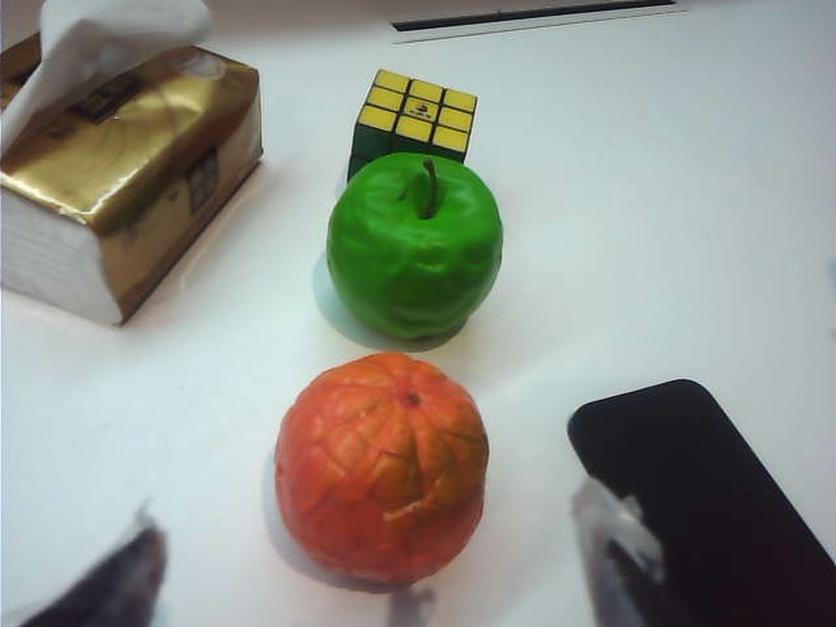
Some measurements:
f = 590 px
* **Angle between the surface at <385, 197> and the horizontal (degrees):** 9°
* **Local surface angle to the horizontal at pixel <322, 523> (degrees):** 69°
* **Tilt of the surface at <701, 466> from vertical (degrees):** 89°
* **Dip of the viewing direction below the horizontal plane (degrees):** 49°
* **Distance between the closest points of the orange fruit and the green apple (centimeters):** 4.7cm
